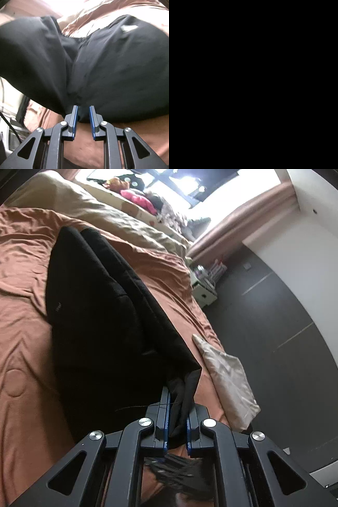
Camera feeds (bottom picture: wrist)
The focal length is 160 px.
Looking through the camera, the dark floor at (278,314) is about 1308 mm away.
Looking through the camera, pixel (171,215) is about 1358 mm away.
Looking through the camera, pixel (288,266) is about 1259 mm away.
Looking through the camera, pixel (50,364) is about 251 mm away.
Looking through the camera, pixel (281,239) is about 1302 mm away.
